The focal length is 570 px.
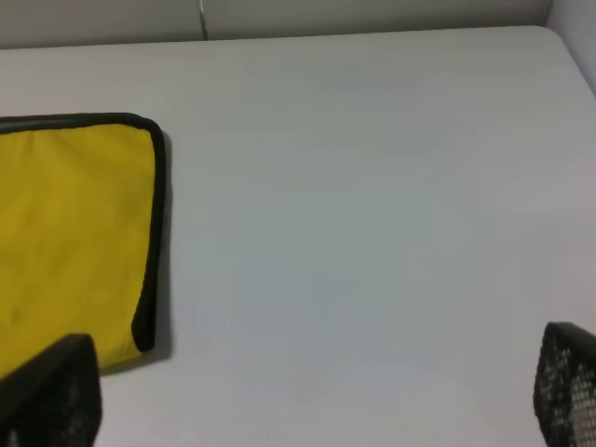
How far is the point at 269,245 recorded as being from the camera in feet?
1.538

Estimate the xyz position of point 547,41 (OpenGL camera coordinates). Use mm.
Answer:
(280, 207, -650)

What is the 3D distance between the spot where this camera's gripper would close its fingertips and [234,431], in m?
0.277

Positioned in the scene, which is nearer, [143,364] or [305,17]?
[143,364]

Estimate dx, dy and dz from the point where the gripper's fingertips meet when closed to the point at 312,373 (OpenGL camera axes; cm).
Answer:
(0.6, -7.5, -27.6)

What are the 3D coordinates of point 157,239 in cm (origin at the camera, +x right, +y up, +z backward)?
(-11.5, -1.3, -46.2)

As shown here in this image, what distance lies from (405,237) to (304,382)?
0.498ft

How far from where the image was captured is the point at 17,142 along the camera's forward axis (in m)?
0.542

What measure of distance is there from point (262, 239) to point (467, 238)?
0.559 ft

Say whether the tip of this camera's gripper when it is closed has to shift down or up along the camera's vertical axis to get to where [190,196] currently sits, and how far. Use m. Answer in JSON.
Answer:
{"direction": "up", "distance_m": 0.055}

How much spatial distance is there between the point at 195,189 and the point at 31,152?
160 millimetres

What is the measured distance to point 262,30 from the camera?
2.296 feet

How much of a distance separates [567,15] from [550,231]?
32.0cm

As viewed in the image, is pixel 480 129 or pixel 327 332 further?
pixel 480 129

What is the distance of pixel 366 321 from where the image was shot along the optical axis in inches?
16.62

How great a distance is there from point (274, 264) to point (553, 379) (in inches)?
13.56

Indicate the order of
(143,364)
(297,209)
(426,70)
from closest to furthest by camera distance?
(143,364) < (297,209) < (426,70)

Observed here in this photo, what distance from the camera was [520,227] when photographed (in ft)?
1.567

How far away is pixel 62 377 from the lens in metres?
0.106

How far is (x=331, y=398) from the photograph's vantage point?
0.385 meters

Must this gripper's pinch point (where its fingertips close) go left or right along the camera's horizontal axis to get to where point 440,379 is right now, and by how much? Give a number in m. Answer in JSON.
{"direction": "right", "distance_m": 0.094}

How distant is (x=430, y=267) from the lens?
0.453 m

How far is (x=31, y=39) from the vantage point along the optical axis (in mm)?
695

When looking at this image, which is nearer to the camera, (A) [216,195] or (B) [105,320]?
(B) [105,320]

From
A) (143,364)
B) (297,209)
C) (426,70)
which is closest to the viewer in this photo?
(143,364)

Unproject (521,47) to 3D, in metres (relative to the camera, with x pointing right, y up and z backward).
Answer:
(0.249, 0.199, -0.644)

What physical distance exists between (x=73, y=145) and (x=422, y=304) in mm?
348
